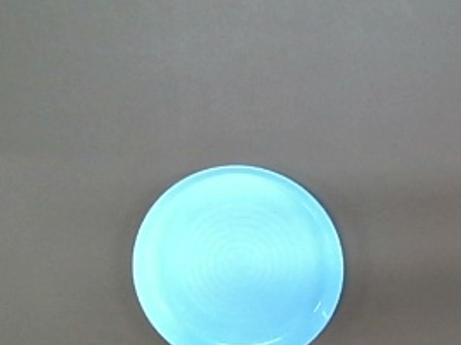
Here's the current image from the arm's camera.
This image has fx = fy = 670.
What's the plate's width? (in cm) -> about 18.4 cm
